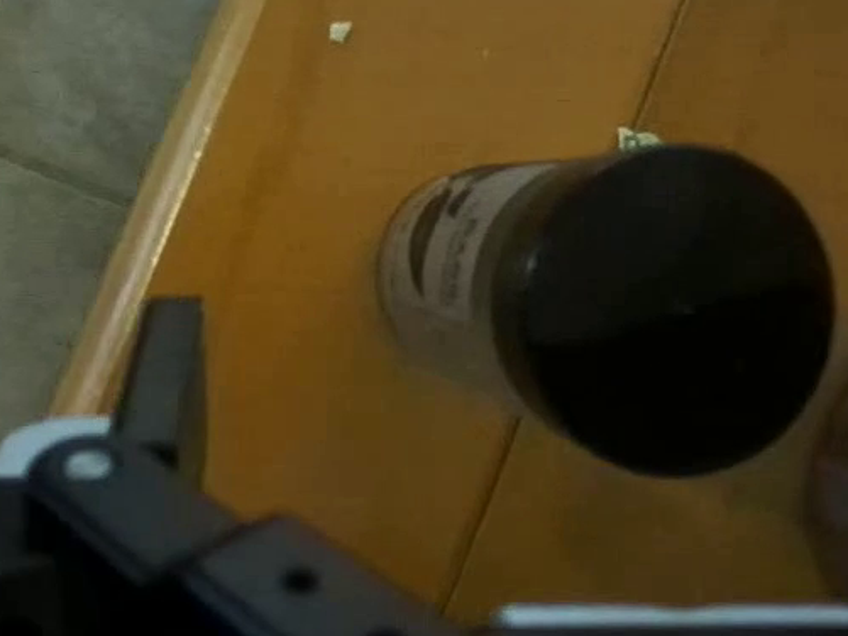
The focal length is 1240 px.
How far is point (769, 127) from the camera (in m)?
0.26
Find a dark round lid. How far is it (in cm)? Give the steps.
Position in the image: (672, 323)
Edge pixels: (623, 465), (728, 152)
Size in the image = sqrt((728 - 623)^2 + (465 - 152)^2) = 330 px
Actual size: about 4.0 cm
Depth = focal length * actual size / size in the image = 1240 * 4.0 / 330 = 15.0 cm
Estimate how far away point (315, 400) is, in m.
0.24
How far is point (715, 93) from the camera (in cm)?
25.8
